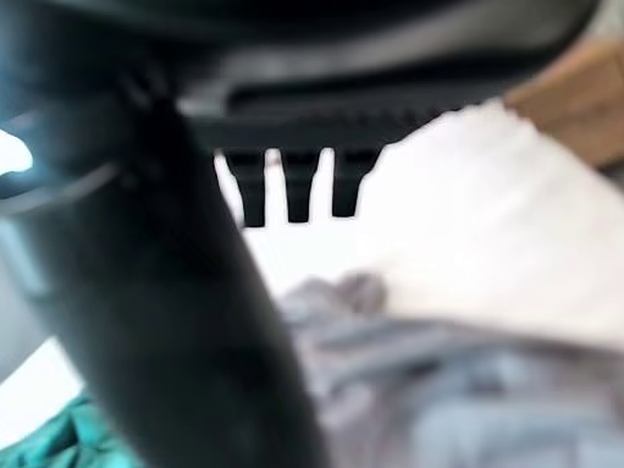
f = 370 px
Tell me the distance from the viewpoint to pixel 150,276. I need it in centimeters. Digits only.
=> 7.0
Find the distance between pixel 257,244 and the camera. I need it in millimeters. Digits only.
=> 626
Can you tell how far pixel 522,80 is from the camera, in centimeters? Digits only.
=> 6.7
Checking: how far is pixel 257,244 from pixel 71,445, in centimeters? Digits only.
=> 35.6
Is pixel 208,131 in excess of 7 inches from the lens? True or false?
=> False
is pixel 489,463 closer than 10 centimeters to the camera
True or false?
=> False
